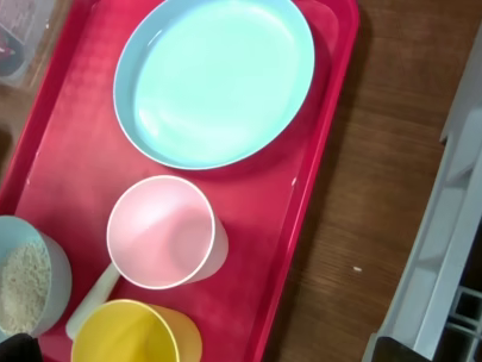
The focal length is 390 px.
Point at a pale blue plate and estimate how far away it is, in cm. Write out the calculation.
Location: (214, 69)
Opposite edges: (114, 85), (310, 85)
Span in the image = 310 - 114 = 196 px
Real span ≈ 18.4 cm
Distance = focal length * real span / span in the image = 390 * 18.4 / 196 = 36.6 cm
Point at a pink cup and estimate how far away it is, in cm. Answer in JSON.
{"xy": [164, 236], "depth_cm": 25.8}
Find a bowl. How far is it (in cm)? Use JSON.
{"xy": [4, 232], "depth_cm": 36.5}
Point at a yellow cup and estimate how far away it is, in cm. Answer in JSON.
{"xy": [138, 347], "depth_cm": 31.6}
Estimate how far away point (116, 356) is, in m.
0.292
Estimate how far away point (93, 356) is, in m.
0.270
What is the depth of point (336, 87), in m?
0.310
